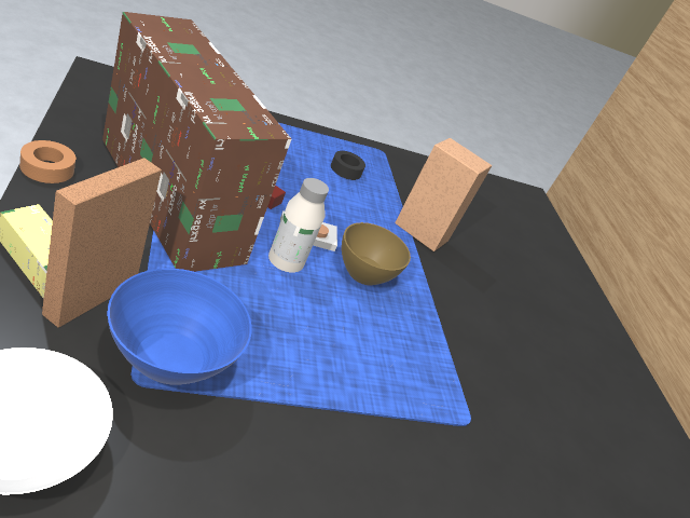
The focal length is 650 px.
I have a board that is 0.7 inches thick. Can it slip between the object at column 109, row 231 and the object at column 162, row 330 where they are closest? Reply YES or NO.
YES
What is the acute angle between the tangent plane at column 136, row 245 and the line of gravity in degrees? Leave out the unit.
0
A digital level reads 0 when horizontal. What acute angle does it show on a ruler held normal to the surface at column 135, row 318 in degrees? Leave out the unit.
34
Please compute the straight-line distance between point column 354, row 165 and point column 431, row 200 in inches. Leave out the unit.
6.8
